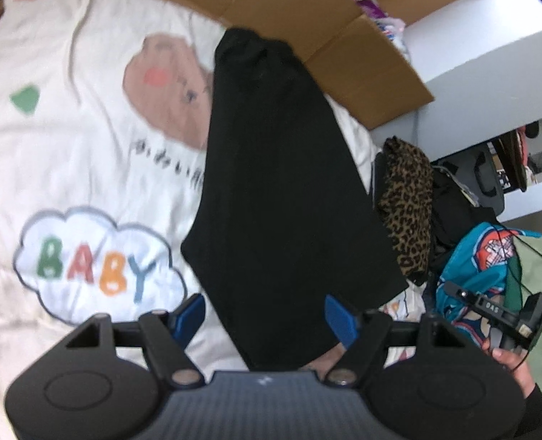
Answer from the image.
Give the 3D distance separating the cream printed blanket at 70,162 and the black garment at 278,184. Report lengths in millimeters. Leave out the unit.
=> 246
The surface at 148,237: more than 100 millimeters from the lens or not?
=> yes
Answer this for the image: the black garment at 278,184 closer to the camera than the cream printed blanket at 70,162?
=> no
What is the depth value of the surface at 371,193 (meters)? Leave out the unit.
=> 0.490
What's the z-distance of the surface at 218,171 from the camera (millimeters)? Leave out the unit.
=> 277
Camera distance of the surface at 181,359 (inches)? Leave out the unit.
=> 2.4
